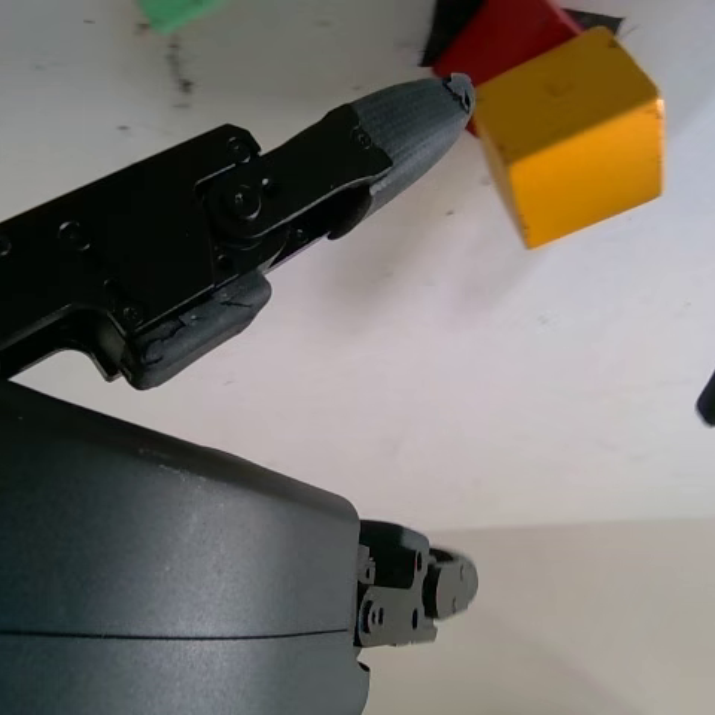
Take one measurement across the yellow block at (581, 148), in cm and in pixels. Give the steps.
Real span ≈ 6.2 cm
Opposite edges: (541, 55), (610, 215)
Span in the image = √((610 - 541)² + (215 - 55)²) = 174 px
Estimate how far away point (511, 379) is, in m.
0.477
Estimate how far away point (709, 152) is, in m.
0.306
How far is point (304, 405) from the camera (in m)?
0.490
